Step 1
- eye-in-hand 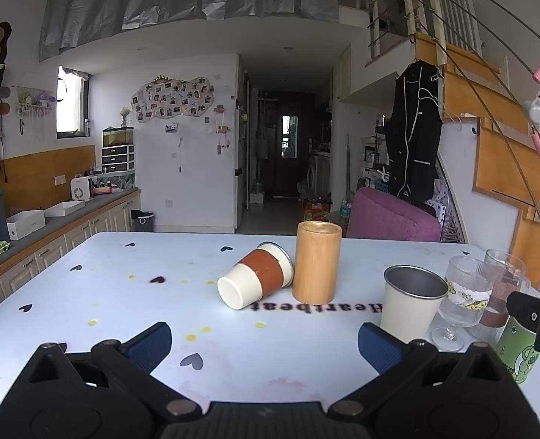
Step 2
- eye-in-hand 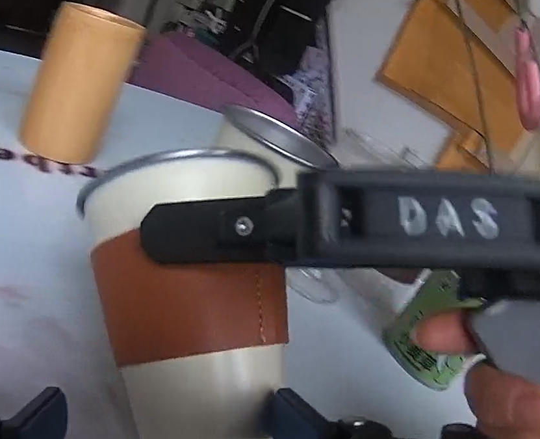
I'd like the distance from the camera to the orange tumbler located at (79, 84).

Maybe 1.1 feet.

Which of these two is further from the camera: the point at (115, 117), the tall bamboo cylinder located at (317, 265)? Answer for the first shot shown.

The point at (115, 117) is further away.

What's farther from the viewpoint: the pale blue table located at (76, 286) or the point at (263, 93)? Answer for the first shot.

Farther: the point at (263, 93)

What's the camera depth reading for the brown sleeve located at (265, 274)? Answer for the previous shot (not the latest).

Roughly 1.4 feet.

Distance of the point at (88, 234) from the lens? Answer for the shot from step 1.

6.3 feet from the camera.

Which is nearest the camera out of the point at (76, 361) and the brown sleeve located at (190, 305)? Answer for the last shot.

The nearer one is the brown sleeve located at (190, 305).

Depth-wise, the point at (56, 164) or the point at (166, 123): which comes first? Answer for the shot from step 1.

The point at (56, 164).

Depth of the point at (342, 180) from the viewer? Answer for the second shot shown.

Approximately 0.3 feet.

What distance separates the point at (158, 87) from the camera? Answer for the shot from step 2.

About 4.6 feet.

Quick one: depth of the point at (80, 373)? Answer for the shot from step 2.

Estimated at 0.6 feet.

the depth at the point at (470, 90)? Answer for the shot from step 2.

3.4 feet, roughly.

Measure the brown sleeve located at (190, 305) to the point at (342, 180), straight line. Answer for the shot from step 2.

Roughly 0.2 feet in a straight line.

